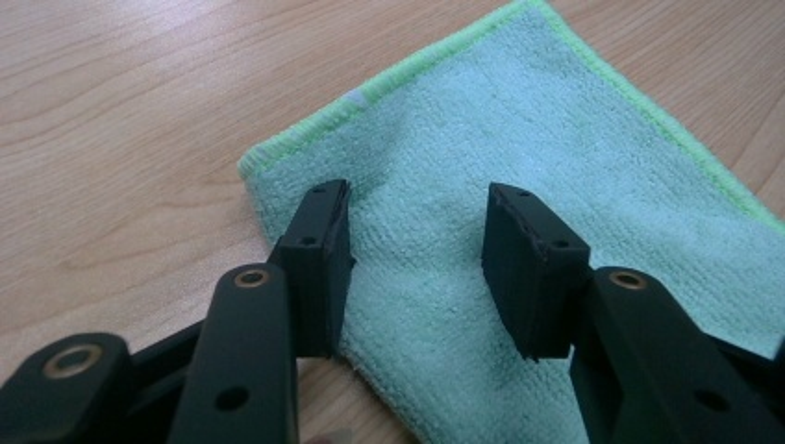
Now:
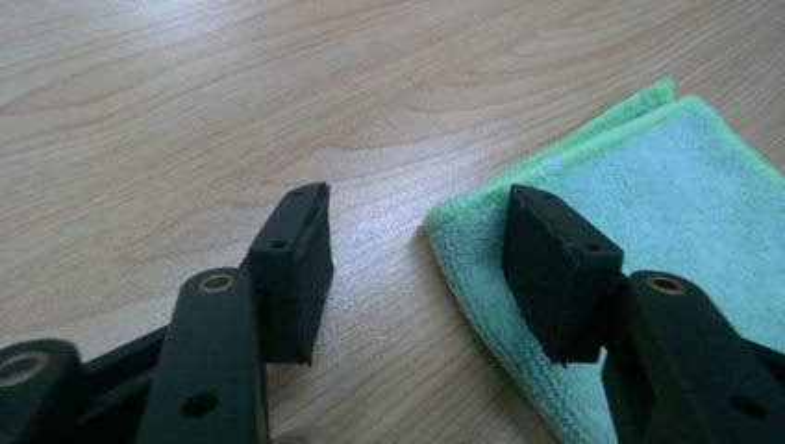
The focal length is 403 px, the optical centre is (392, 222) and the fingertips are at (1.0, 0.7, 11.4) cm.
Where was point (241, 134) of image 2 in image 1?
[183, 136]
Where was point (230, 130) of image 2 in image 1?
[172, 133]
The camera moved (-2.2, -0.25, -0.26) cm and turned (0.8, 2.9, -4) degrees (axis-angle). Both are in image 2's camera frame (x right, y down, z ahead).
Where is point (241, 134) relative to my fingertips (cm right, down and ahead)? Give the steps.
In image 1: (183, 136)
Lens distortion: small
Without the rotation = (183, 136) rotated by (-0.8, -2.9, 4) degrees = (164, 124)
Shift in x = 164 - 241 = -77 px
Pixels from centre = 164 - 392 = -228 px
Depth = (focal length × move right - pixels from centre × move ahead) / shift = (403 × (-2.2) - (-228) × (-0.26)) / (-77) = (-886.6 - 59.28) / (-77) = -945.88 / (-77) = 12.3 cm
Right of the camera = (x - centre x) × depth / focal length = (241 - 392) × 12.3 / 403 = -4.6 cm
Down from the camera = (y - centre y) × depth / focal length = (134 - 222) × 12.3 / 403 = -2.7 cm
From the fingertips = (right, down, depth) - fingertips = (-4.6, -2.7, 12.3) - (1.0, 0.7, 11.4) = (-5.6, -3.4, 0.9) cm
Is that point where the fingertips would close? no
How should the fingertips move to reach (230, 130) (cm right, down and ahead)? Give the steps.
In image 1: (172, 133)
Lens distortion: small
Without the rotation = (172, 133) rotated by (-0.8, -2.9, 4) degrees = (152, 120)
Shift in x = 152 - 230 = -78 px
Pixels from centre = 152 - 392 = -240 px
Depth = (focal length × move right - pixels from centre × move ahead) / shift = (403 × (-2.2) - (-240) × (-0.26)) / (-78) = (-886.6 - 62.4) / (-78) = -949 / (-78) = 12.2 cm
Right of the camera = (x - centre x) × depth / focal length = (230 - 392) × 12.2 / 403 = -4.9 cm
Down from the camera = (y - centre y) × depth / focal length = (130 - 222) × 12.2 / 403 = -2.8 cm
From the fingertips = (right, down, depth) - fingertips = (-4.9, -2.8, 12.2) - (1.0, 0.7, 11.4) = (-5.9, -3.5, 0.8) cm
Is that point where the fingertips would close? no
